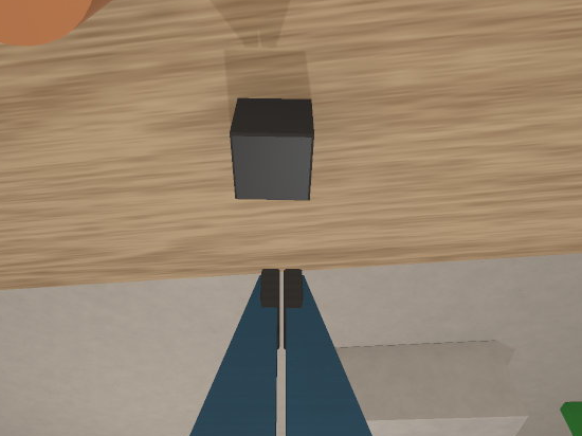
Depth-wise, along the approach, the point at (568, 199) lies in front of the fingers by 7.1 centimeters.
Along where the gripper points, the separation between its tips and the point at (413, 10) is 7.4 centimeters.
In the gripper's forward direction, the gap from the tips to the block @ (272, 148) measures 4.5 centimeters.
